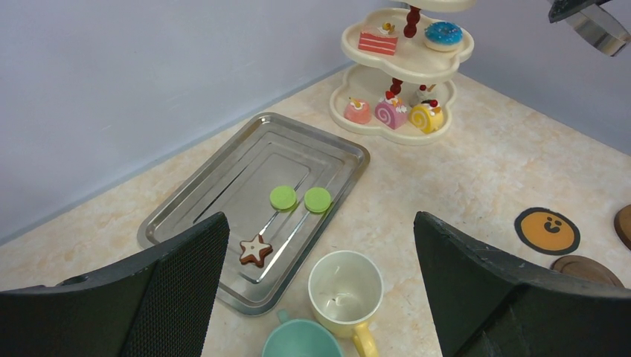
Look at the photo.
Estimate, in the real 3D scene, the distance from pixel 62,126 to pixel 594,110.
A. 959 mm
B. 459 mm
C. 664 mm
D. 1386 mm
A
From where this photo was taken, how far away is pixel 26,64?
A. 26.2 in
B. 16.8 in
B
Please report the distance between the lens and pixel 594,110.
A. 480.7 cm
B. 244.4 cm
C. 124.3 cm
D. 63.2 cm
D
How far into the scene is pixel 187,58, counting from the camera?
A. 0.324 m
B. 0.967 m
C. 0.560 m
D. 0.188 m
C
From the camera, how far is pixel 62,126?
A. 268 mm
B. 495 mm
B
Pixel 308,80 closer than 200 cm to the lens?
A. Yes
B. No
A
